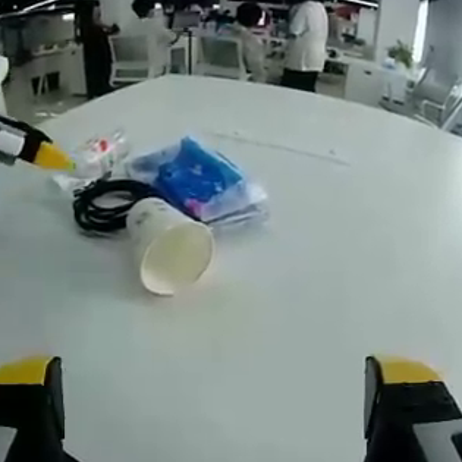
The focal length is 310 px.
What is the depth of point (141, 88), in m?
0.954
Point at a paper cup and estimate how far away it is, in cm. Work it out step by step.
Pixel: (172, 244)
Opposite edges: (135, 253), (210, 233)
Apparent size = √((210 - 135)² + (253 - 233)²) = 78 px
Real size ≈ 6.8 cm
Distance = focal length × real size / apparent size = 310 × 6.8 / 78 = 27.0 cm
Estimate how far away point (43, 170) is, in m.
0.481
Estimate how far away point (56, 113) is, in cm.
328.8
